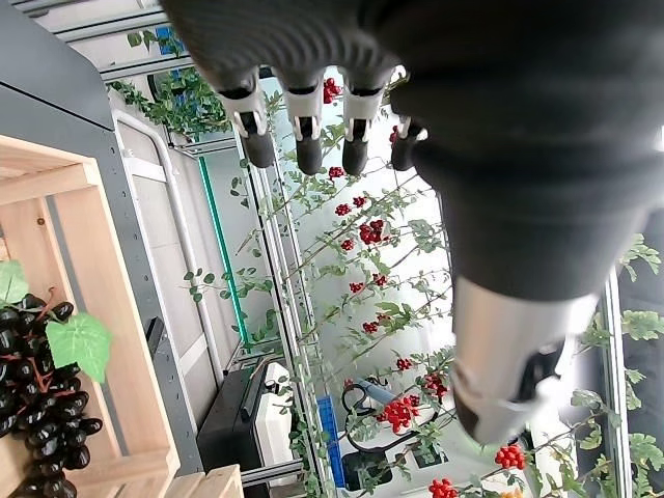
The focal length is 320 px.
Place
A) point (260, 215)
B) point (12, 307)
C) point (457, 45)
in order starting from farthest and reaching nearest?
point (260, 215) > point (12, 307) > point (457, 45)

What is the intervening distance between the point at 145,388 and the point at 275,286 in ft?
1.67

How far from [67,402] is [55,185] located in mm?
219

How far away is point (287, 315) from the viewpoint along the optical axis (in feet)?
2.80

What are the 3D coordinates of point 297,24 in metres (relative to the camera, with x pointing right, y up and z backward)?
(-0.009, 0.050, -0.067)

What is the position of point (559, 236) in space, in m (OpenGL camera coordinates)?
(0.038, 0.006, -0.056)

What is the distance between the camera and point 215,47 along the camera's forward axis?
73 millimetres

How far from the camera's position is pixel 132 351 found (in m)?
0.35

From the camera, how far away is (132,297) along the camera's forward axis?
1.148ft

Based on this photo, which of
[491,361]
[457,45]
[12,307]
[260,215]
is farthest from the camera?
[260,215]

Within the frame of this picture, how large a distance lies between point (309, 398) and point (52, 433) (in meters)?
0.64

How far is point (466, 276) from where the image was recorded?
0.230ft

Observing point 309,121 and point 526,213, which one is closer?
point 526,213

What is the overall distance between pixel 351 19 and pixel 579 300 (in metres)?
0.07

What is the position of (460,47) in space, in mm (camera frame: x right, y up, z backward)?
(19, 35, -51)

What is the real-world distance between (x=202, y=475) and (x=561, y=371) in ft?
2.01

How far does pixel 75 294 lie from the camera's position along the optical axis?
13.57 inches

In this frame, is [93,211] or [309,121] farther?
[93,211]

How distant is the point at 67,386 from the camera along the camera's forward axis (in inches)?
13.05

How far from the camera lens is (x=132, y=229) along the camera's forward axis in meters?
0.62

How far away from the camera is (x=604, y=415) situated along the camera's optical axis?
103.5 cm

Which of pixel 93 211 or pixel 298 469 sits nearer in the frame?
pixel 93 211

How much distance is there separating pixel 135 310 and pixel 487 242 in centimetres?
38.3
